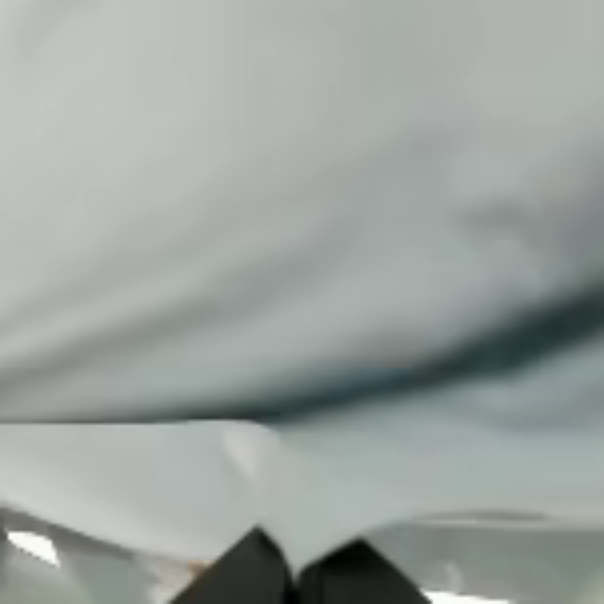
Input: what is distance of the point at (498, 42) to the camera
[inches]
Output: 8.8 inches
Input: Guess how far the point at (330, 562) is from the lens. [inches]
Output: 6.3 inches
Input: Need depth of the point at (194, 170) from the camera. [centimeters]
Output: 30.0 centimeters
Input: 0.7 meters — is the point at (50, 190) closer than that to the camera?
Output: yes
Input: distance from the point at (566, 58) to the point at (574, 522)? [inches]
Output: 4.9 inches
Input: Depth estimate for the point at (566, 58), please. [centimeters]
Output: 21.6 centimeters
